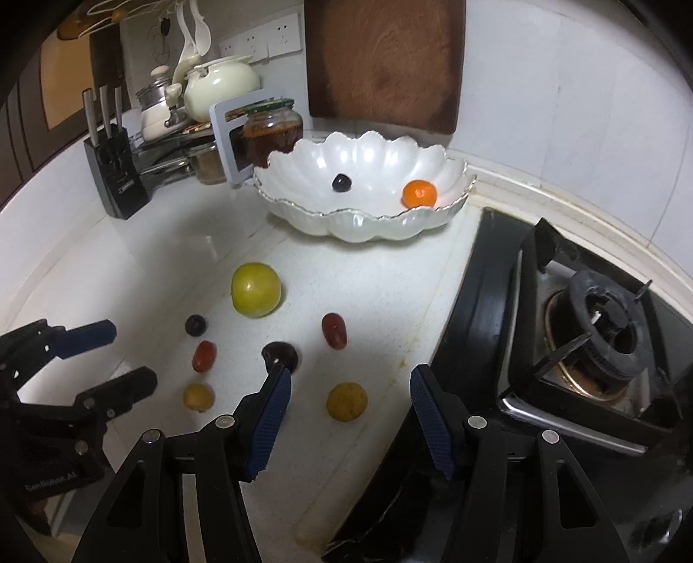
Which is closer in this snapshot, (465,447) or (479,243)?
(465,447)

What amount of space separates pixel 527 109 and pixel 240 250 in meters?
0.452

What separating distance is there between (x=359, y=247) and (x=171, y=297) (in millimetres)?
227

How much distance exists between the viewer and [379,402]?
18.1cm

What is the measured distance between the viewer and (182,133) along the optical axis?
38.7 cm

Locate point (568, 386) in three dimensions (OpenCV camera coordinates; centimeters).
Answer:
(18.3, 7.4, 15.8)

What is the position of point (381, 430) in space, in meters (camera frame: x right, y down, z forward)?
(0.022, 0.091, 0.167)

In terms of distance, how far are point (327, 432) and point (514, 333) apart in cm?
15.7

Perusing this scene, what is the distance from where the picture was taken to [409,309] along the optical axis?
0.236 metres

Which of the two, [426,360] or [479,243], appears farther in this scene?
[479,243]

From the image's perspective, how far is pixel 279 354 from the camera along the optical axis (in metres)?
0.186

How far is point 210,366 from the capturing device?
0.197 meters

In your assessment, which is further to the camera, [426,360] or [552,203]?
[552,203]

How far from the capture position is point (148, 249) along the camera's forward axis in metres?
0.332

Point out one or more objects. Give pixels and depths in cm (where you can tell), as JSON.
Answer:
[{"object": "knife block", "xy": [115, 173]}, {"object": "sauce jar", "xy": [272, 130], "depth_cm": 34.2}, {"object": "gas stove", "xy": [585, 347]}, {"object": "white teapot", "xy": [221, 85], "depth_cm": 32.6}, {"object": "wooden cutting board", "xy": [383, 61]}]

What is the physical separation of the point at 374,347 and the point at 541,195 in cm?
36.5

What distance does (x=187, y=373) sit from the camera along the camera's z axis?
19.7 cm

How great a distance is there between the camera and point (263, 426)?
7.9 centimetres
